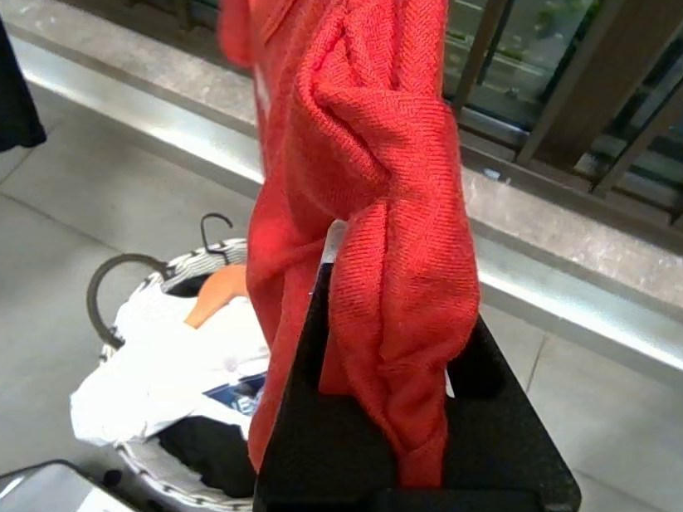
Q1. Is the surface at 59,195 more distant from the camera than 200cm?
A1. no

Q2. How much distance separates the camera from the surface at 103,153 in cm?
A2. 111.0

Q3. At what distance from the camera does the surface at 613,51 appear in cm?
A3. 67.8

Q4. How far does the surface at 121,86 sit from the surface at 59,195 in cm?
A4. 25.3

Q5. How far off is the surface at 121,86 from whoever took this picture in cm?
A5. 102.5

Q6. Along the viewing direction, how far away is the surface at 100,422 in cm?
A6. 61.3

